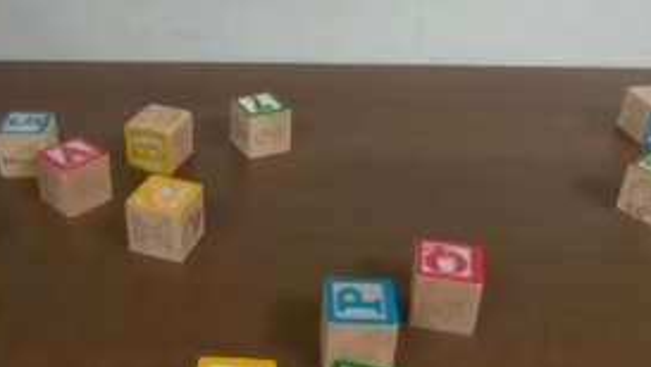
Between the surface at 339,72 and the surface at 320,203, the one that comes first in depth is the surface at 320,203.
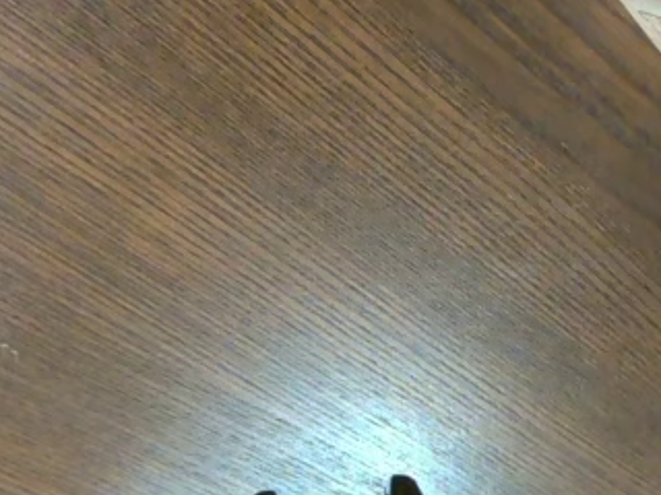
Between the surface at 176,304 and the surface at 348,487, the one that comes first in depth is the surface at 176,304.
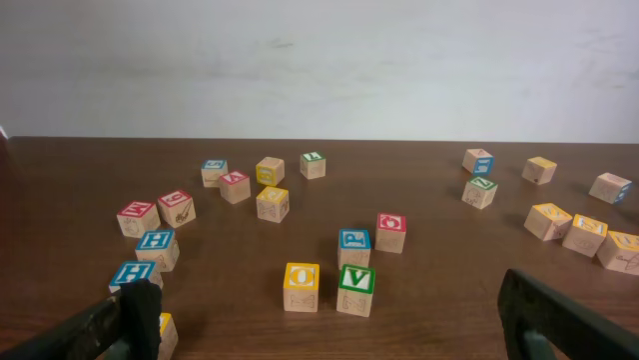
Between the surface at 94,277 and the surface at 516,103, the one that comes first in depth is the surface at 94,277.
